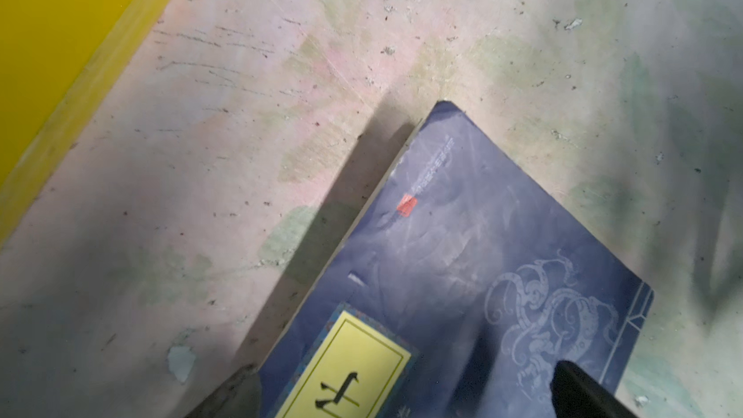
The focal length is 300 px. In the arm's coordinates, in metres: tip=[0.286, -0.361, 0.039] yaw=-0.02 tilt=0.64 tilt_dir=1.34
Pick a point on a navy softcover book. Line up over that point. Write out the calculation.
Navy softcover book: at (468, 268)
Going straight down, the gripper lands at: (398, 368)
Error right in the picture ≈ 0.025 m
Error up in the picture ≈ 0.031 m
Picture right, in the arm's axes = (cos(yaw), sin(yaw)) = (cos(-0.02), sin(-0.02)) = (1.000, -0.020)
Picture up, in the arm's axes = (-sin(yaw), cos(yaw)) = (0.020, 1.000)
Move = error right * picture right + error up * picture up = 0.025 * (1.000, -0.020) + 0.031 * (0.020, 1.000) = (0.026, 0.030) m
New position = tip + move = (0.286, -0.361) + (0.026, 0.030) = (0.312, -0.331) m
Distance to move = sqrt(0.026^2 + 0.030^2) = 0.040 m
Already lined up (within 0.02 m)? 0.040 >= 0.02, so no
